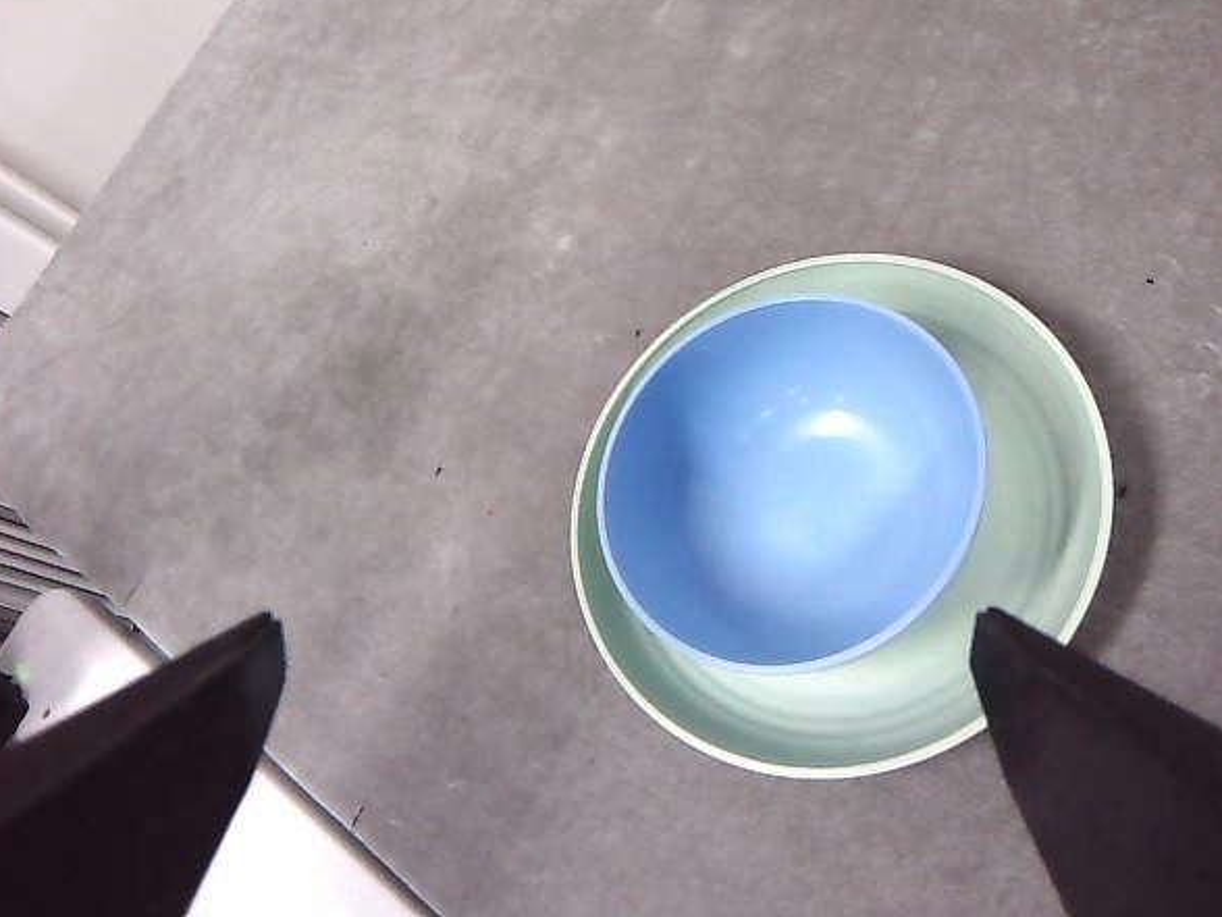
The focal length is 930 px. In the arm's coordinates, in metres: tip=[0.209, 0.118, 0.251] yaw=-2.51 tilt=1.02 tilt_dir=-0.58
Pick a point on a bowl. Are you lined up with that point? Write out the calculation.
Bowl: at (794, 481)
Going straight down, the gripper lands at: (980, 850)
Offset right in the image ≈ -0.044 m
Offset up in the image ≈ 0.135 m
Image right, in the arm's axes = (cos(yaw), sin(yaw)) = (cos(-2.51), sin(-2.51)) = (-0.807, -0.590)
Image up, in the arm's axes = (-sin(yaw), cos(yaw)) = (0.590, -0.807)
Move = offset right · image right + offset up · image up = -0.044 · (-0.807, -0.590) + 0.135 · (0.590, -0.807) = (0.115, -0.083) m
Goal = tip + move = (0.209, 0.118) + (0.115, -0.083) = (0.324, 0.035) m
Length of the move = √(0.115² + (-0.083)²) = 0.142 m
Lined up (within 0.02 m)? 0.142 ≥ 0.02, so no
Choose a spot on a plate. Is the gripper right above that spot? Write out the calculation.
Plate: at (1038, 418)
Going straight down, the gripper lands at: (980, 850)
Offset right in the image ≈ 0.047 m
Offset up in the image ≈ 0.139 m
Image right, in the arm's axes = (cos(yaw), sin(yaw)) = (cos(-2.51), sin(-2.51)) = (-0.807, -0.590)
Image up, in the arm's axes = (-sin(yaw), cos(yaw)) = (0.590, -0.807)
Move = offset right · image right + offset up · image up = 0.047 · (-0.807, -0.590) + 0.139 · (0.590, -0.807) = (0.044, -0.140) m
Goal = tip + move = (0.209, 0.118) + (0.044, -0.140) = (0.253, -0.022) m
Length of the move = √(0.044² + (-0.140)²) = 0.147 m
Lined up (within 0.02 m)? 0.147 ≥ 0.02, so no
